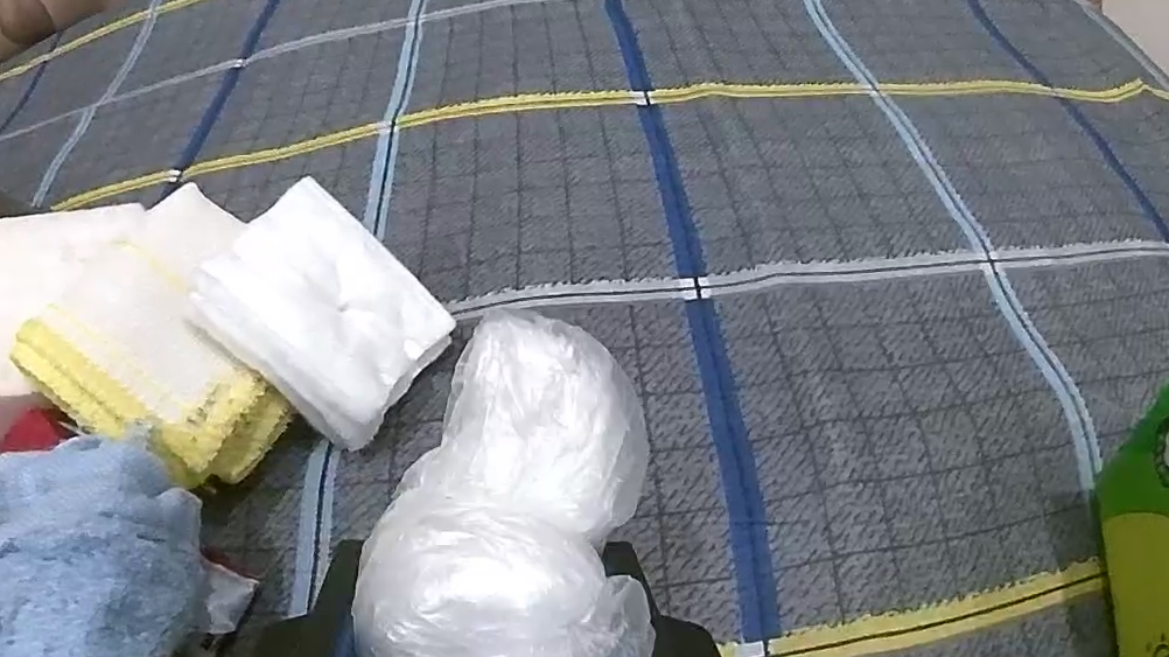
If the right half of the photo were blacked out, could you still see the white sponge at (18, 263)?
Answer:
yes
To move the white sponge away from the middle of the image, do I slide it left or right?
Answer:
left
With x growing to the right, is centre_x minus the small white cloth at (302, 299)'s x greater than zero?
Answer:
yes
